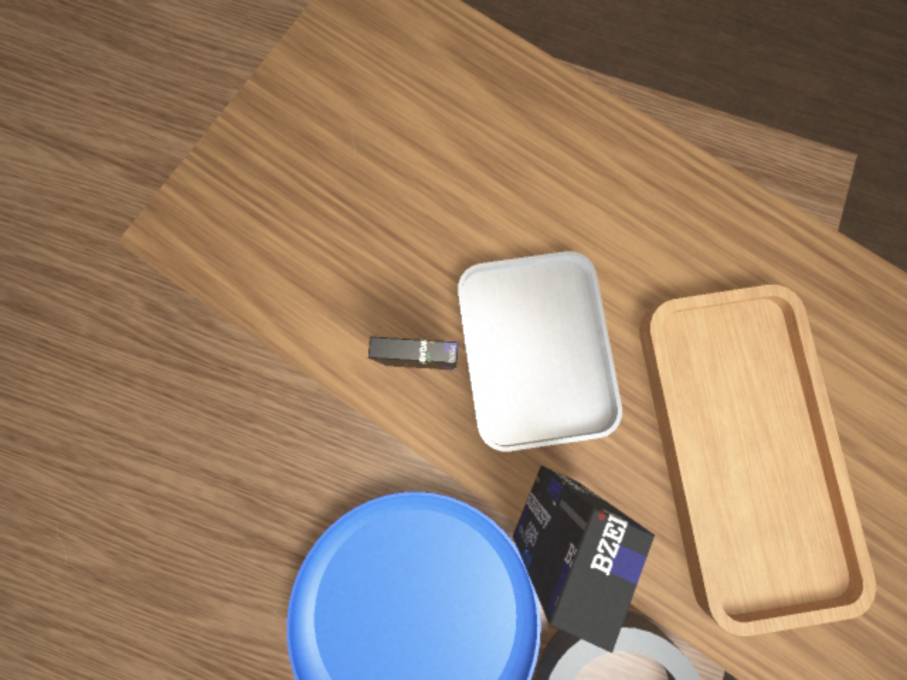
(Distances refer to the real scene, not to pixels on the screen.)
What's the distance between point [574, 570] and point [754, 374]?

Roughly 210 mm.

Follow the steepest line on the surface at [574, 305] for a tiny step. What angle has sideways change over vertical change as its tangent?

Roughly 90°.

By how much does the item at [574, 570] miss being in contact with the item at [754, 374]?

Roughly 62 mm.

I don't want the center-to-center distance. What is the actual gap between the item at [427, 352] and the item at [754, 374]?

Roughly 132 mm.

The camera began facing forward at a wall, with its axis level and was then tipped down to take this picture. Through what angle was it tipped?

Roughly 83°.

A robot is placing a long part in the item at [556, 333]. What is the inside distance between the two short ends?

Roughly 124 mm.

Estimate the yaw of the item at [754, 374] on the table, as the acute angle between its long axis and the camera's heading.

Roughly 9°.

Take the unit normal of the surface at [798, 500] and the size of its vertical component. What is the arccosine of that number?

Roughly 0°.

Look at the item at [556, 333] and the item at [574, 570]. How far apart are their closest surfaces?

Roughly 14 mm.

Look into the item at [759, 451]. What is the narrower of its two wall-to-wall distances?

Roughly 92 mm.

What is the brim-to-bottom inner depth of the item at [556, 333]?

Roughly 11 mm.

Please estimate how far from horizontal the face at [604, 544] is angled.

Roughly 0°.

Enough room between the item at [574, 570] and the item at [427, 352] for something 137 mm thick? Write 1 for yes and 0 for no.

0

